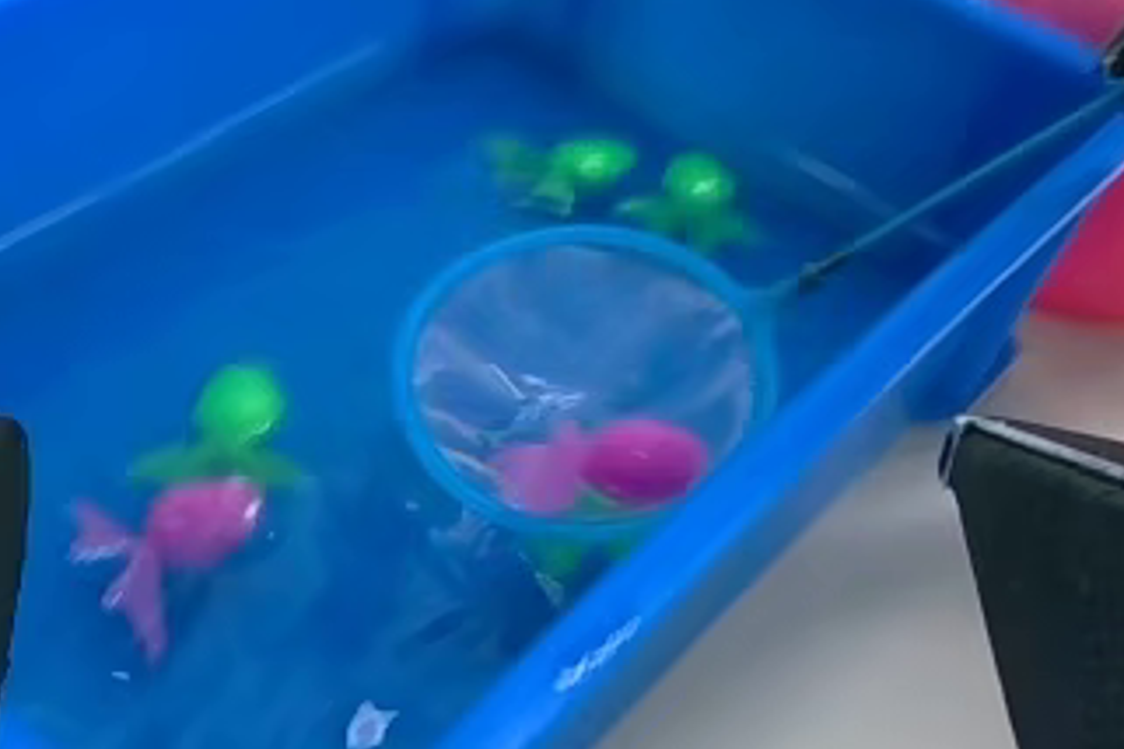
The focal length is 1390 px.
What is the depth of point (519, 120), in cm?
38.0
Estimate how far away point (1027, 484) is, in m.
0.089
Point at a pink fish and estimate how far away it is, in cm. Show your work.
Location: (642, 460)
Edges: (499, 474), (704, 454)
Size in the image = √((704 − 499)² + (474 − 454)²) = 206 px
Physical size ≈ 3.9 cm
Depth = focal length × physical size ÷ size in the image = 1390 × 3.9 ÷ 206 = 26.3 cm
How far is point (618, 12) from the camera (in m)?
0.385
